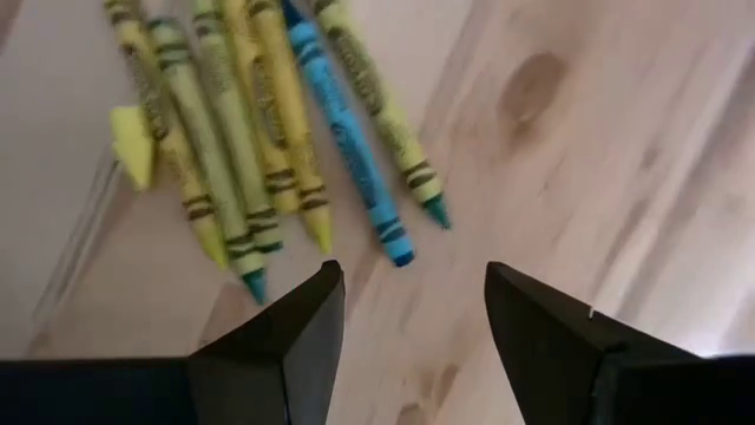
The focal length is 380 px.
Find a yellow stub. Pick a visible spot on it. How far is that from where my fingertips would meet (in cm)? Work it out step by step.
Where the fingertips would meet: pixel (422, 277), depth ≈ 10.9 cm
Yellow stub: pixel (135, 143), depth ≈ 11.6 cm
Ahead = object depth - fingertip depth = 11.6 - 10.9 = 0.7 cm
Right of the fingertips ≈ -8.7 cm
Down from the fingertips ≈ -3.9 cm
Straight-line distance = sqrt(ahead^2 + right^2 + down^2) = sqrt(0.7^2 + (-8.7)^2 + (-3.9)^2) = 9.6 cm
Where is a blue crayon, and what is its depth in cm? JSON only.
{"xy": [313, 60], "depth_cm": 11.5}
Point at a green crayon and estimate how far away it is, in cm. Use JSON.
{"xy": [174, 54], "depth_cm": 11.2}
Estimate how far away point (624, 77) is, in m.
0.131
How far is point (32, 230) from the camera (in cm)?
12.3
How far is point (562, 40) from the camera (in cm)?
12.8
